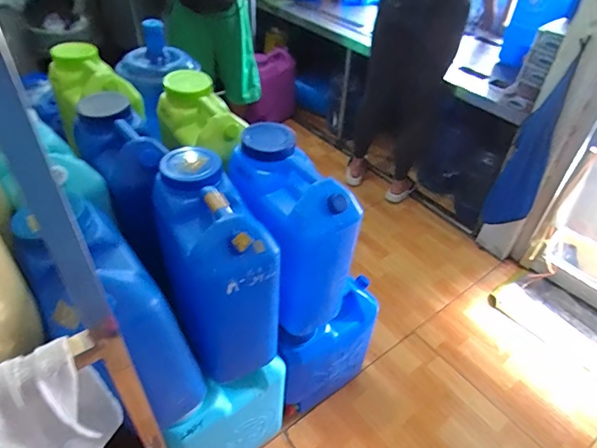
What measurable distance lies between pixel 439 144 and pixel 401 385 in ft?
4.34

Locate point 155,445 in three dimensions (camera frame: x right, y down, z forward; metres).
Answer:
(-0.406, 0.630, 1.208)

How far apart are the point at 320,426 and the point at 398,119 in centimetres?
155.8

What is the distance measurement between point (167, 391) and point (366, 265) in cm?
130.0

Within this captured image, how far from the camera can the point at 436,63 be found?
1.99 m

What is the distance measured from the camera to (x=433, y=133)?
2.24 metres

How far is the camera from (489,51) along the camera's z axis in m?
2.51

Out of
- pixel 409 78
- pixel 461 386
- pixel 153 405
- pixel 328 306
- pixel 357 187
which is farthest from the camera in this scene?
pixel 357 187

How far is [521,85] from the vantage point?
185.2cm

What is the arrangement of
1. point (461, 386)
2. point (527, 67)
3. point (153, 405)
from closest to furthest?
point (153, 405) → point (461, 386) → point (527, 67)

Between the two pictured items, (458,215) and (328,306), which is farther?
(458,215)

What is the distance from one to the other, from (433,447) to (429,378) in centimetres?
25.0

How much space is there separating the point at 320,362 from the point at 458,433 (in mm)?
584

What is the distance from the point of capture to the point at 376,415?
1410 millimetres

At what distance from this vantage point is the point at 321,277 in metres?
0.93

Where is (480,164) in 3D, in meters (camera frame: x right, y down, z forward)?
(0.983, -0.322, 2.293)

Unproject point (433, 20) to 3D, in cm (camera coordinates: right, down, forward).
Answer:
(58.8, -88.8, 185.3)

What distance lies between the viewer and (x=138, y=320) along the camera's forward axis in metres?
0.68

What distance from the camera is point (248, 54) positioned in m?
2.23

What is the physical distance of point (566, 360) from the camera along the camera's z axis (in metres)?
1.63

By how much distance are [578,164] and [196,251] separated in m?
1.55

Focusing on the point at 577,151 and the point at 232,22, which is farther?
the point at 232,22
